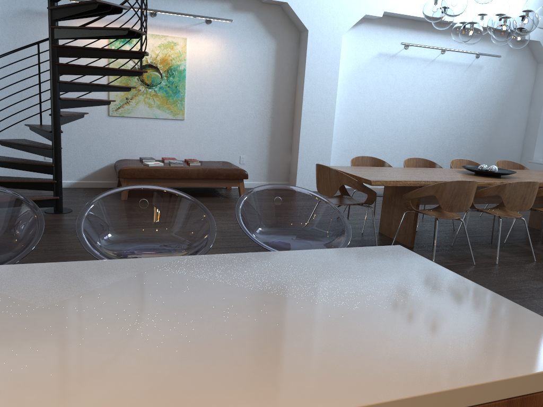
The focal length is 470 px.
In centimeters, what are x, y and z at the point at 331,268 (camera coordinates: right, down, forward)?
(20, 22, 160)

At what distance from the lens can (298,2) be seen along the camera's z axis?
714 cm

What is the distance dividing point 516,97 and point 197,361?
33.3 ft

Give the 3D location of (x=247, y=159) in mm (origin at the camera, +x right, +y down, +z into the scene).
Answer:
(-387, -727, 7722)

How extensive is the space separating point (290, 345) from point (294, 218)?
1.24m

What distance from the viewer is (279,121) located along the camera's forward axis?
7773mm

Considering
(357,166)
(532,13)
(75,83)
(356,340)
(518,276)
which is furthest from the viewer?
(357,166)

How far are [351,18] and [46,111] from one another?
481 centimetres

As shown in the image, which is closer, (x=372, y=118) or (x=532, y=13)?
(x=532, y=13)

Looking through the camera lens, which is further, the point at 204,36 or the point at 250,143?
the point at 250,143

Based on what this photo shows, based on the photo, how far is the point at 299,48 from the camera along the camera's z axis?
7.61 metres

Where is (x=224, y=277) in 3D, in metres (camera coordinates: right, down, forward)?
(-0.15, 0.23, 1.45)

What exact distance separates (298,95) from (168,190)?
234 inches

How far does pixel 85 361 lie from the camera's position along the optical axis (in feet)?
3.13

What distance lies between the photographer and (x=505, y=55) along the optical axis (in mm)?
9096

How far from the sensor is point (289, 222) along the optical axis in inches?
89.8

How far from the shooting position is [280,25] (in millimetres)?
7423

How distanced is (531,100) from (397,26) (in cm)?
354

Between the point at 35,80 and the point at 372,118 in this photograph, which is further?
the point at 372,118

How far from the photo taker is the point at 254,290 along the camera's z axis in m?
1.38

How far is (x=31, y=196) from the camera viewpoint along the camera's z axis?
209 inches

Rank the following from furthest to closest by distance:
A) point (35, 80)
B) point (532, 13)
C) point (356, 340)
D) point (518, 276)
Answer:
point (35, 80)
point (532, 13)
point (518, 276)
point (356, 340)

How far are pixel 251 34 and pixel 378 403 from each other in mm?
7096
